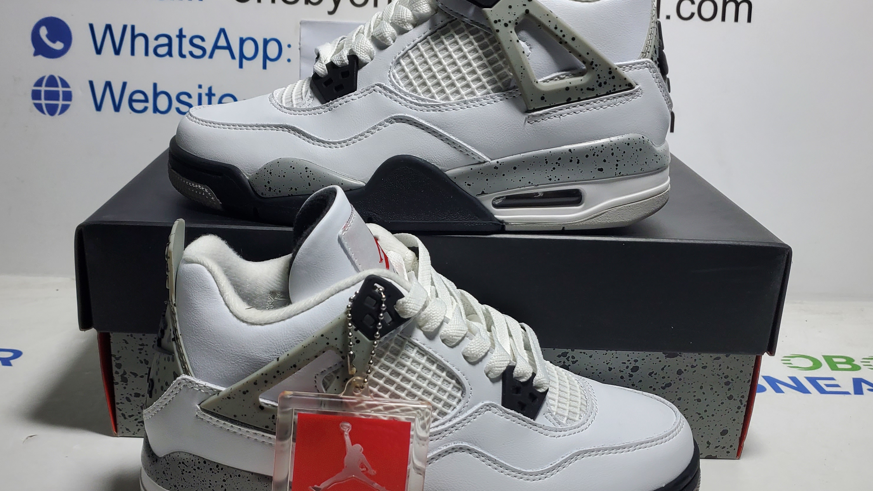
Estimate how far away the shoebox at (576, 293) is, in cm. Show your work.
Edges: (74, 284), (784, 311)
Physical size ≈ 45.1 cm
Size in the image = √((784 − 74)² + (311 − 284)²) = 711 px
Focal length ≈ 890 px
Distance = focal length × physical size / size in the image = 890 × 45.1 / 711 = 56.5 cm
